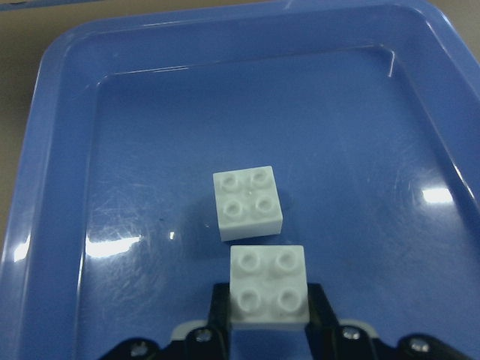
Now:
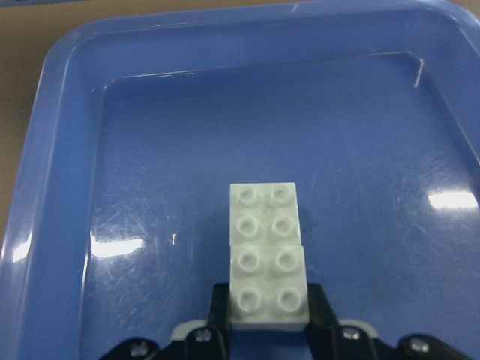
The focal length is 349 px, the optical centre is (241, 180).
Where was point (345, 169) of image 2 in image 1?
[321, 153]
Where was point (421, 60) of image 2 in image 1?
[393, 52]
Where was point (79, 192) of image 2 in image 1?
[76, 179]
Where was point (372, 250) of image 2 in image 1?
[344, 225]
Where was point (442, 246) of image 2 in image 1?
[407, 221]
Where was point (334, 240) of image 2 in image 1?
[310, 217]
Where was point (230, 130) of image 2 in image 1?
[215, 120]
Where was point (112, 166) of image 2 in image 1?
[107, 155]
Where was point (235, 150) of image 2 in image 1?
[220, 139]
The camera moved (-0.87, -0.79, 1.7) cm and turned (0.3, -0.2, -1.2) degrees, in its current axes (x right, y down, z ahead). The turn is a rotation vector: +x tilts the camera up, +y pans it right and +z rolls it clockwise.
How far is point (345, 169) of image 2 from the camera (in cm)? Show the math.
Same point in image 1: (321, 153)
Lens distortion: small
With the camera's turn undone = (321, 153) rotated by (-0.3, 0.2, 1.2) degrees = (323, 157)
Disparity in x = 323 - 345 = -22 px
Pixels from centre = 323 - 241 = 82 px
Depth = (focal length * move right - pixels from centre * move ahead) / disparity = (349 * (-0.87) - 82 * 1.7) / (-22) = (-303.63 - 139.4) / (-22) = -443.03 / (-22) = 20.1 cm
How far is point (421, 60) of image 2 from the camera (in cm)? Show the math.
Same point in image 1: (393, 52)
Lens distortion: small
With the camera's turn undone = (393, 52) rotated by (-0.3, 0.2, 1.2) degrees = (397, 57)
Disparity in x = 397 - 421 = -24 px
Pixels from centre = 397 - 241 = 156 px
Depth = (focal length * move right - pixels from centre * move ahead) / disparity = (349 * (-0.87) - 156 * 1.7) / (-24) = (-303.63 - 265.2) / (-24) = -568.83 / (-24) = 23.7 cm
